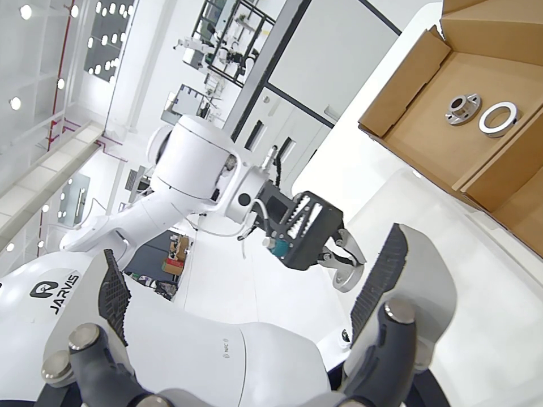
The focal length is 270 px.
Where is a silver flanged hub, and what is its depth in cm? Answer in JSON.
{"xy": [465, 106], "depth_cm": 41.3}
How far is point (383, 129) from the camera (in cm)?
57.5
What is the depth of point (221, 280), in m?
3.805
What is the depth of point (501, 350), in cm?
28.3
